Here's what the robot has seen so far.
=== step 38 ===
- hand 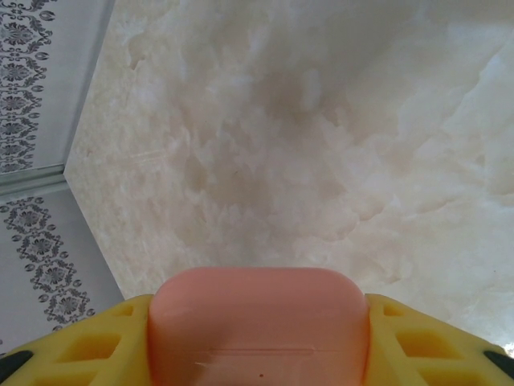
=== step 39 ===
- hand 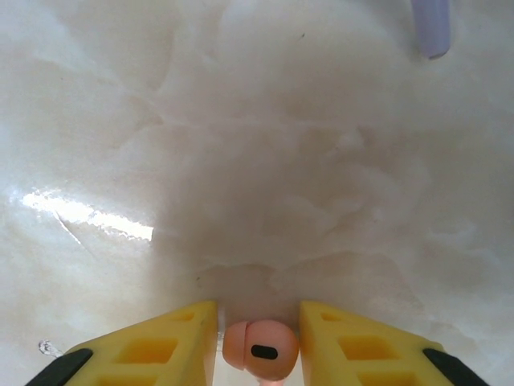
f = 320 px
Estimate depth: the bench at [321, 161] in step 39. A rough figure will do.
8 cm, roughly.

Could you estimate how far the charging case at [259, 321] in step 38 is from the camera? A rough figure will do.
Looks like 7 cm.

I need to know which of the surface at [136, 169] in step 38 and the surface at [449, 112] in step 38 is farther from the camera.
The surface at [136, 169] in step 38 is further away.

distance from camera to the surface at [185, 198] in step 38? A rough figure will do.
Depth: 34 cm.

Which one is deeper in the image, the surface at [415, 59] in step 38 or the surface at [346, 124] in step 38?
Looks like the surface at [346, 124] in step 38.

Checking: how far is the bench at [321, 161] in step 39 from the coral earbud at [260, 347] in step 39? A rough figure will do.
It's about 5 cm.

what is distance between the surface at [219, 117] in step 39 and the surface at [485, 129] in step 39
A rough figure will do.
6 cm or so.

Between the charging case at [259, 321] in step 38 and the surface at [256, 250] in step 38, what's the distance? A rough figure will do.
Just about 22 cm.

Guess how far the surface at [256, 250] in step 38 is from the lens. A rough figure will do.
About 29 cm.

